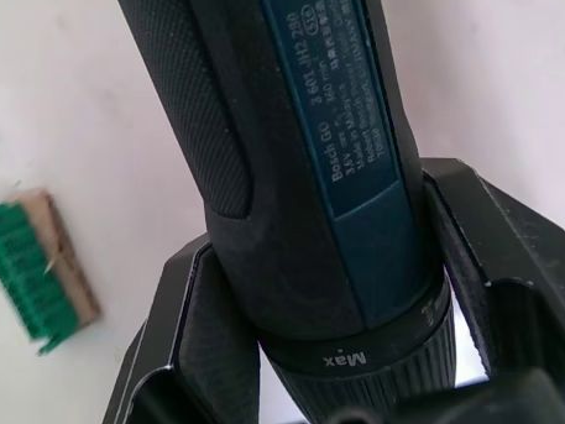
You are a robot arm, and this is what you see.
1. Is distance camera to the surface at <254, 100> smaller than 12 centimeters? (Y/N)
Y
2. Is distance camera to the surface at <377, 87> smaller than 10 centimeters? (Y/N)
Y
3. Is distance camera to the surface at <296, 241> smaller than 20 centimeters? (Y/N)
Y
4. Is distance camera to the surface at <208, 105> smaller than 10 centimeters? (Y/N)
Y
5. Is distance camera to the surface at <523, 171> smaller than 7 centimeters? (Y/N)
N
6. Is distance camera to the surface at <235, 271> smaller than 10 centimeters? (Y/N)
Y
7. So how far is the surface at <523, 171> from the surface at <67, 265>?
12.2 centimeters
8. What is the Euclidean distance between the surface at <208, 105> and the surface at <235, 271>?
2.7 centimeters
